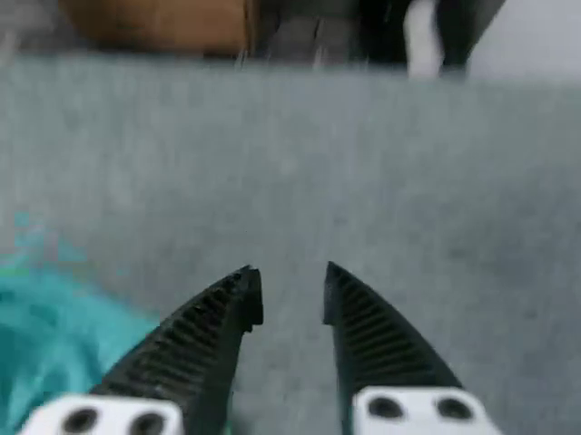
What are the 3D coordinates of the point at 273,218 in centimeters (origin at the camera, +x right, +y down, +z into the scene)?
(-0.9, 0.5, 31.8)

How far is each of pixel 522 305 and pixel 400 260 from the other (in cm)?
8.7

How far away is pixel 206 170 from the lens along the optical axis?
1.093 feet

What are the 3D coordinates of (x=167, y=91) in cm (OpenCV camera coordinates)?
(-10.2, -10.4, 35.7)

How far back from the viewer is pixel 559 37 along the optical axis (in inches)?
24.84

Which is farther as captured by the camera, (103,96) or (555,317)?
(103,96)

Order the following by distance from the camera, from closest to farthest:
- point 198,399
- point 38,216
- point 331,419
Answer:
point 198,399
point 331,419
point 38,216

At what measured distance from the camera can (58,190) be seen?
337mm

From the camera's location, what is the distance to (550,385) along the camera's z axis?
272 millimetres

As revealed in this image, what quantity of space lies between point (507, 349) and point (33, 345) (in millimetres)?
316

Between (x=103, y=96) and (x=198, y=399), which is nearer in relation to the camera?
(x=198, y=399)

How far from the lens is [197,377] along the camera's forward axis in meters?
0.084

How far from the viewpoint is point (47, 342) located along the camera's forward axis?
0.895 feet

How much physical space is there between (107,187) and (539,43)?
0.697 m

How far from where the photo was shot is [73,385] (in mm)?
265

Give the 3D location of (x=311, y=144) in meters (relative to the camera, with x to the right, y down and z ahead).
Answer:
(0.021, -0.055, 0.334)

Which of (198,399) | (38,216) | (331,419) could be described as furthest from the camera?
(38,216)

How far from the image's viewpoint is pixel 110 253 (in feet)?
1.046

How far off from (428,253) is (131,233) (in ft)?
0.743

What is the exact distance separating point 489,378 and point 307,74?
0.268 metres

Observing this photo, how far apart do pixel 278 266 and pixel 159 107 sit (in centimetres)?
17.2

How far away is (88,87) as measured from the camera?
364 mm

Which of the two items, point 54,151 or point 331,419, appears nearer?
point 331,419
